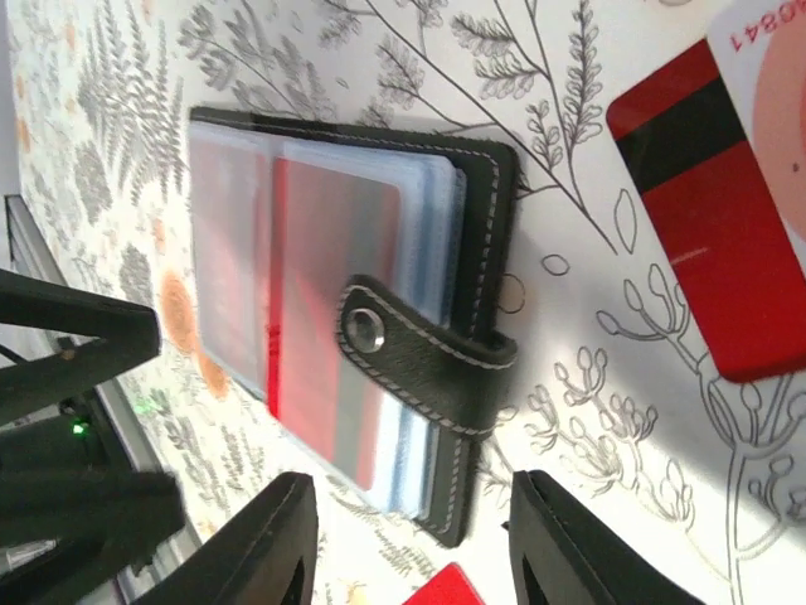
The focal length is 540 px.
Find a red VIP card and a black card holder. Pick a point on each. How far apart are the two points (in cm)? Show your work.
Red VIP card: pixel (671, 119), depth ≈ 9.0 cm
Black card holder: pixel (441, 366), depth ≈ 10.7 cm
Difference in the image plane ≈ 5.7 cm
Depth difference = 10.7 − 9.0 = 1.7 cm
Distance = √(difference in the image plane² + depth difference²) = √(5.7² + 1.7²) = 5.9 cm
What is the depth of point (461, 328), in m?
0.12
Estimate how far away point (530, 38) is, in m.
0.11
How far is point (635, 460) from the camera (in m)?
0.11
